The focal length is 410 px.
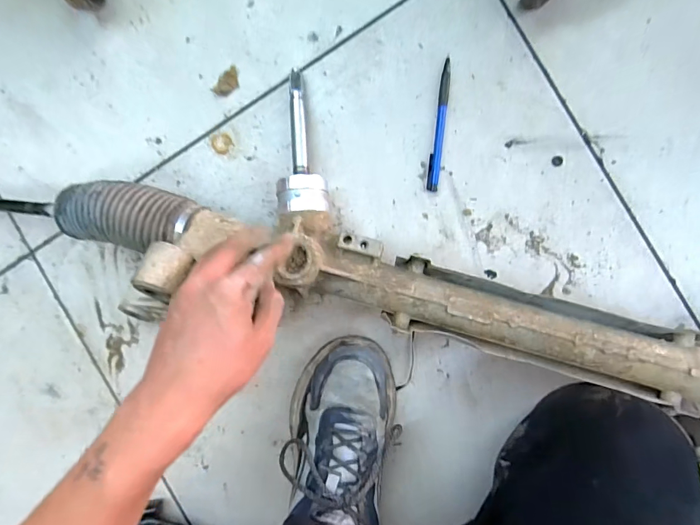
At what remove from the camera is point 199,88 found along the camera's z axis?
1.525 feet

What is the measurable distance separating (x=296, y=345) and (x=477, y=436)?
0.23 meters

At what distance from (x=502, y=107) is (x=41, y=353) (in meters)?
0.61

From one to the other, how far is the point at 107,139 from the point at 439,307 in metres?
0.43

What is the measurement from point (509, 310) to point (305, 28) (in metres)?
0.36

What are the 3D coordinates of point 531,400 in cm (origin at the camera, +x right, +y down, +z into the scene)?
(18.9, 14.3, 42.5)

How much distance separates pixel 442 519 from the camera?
0.46 meters

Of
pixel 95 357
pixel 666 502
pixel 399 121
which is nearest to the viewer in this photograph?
pixel 666 502

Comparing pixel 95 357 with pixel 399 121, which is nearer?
pixel 399 121

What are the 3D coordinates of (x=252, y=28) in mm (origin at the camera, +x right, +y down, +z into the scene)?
(-108, -259, 452)

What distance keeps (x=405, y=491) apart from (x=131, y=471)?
33.6 centimetres

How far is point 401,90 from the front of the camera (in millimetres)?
437

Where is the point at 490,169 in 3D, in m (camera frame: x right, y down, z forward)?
(0.148, -0.098, 0.430)

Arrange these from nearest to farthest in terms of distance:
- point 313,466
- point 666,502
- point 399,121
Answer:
point 666,502, point 313,466, point 399,121

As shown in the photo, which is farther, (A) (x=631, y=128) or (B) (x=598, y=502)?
(A) (x=631, y=128)

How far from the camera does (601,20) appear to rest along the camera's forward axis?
400 mm

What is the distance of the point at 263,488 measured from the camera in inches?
18.88

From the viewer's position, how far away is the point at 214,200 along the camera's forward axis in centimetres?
46.9

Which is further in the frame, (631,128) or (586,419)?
(631,128)

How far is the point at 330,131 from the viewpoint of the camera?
0.45 meters

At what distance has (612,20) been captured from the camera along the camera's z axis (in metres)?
0.40

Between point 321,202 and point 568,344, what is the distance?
262 mm

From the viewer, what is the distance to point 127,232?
1.291 feet
